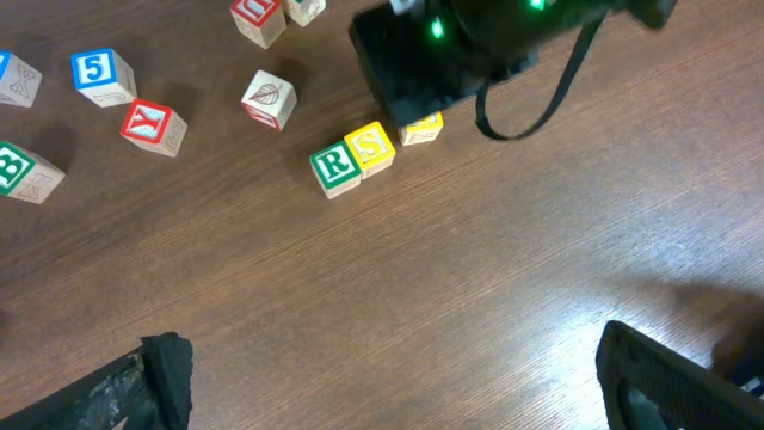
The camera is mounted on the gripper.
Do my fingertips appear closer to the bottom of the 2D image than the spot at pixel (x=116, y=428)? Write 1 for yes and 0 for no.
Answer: 0
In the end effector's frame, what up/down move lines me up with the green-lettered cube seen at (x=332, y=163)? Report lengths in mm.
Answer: down: 20 mm
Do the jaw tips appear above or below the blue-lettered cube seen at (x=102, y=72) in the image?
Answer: below
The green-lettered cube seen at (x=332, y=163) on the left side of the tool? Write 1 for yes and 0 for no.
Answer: 1
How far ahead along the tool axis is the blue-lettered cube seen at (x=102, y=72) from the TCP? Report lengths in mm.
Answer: 237 mm
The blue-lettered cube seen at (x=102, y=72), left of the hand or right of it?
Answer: left
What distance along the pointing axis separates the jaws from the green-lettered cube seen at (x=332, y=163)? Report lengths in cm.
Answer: 20.7 cm
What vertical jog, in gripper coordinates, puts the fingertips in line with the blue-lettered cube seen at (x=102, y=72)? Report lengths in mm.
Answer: up: 42 mm
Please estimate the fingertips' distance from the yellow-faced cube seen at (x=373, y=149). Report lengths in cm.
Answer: 21.8 cm
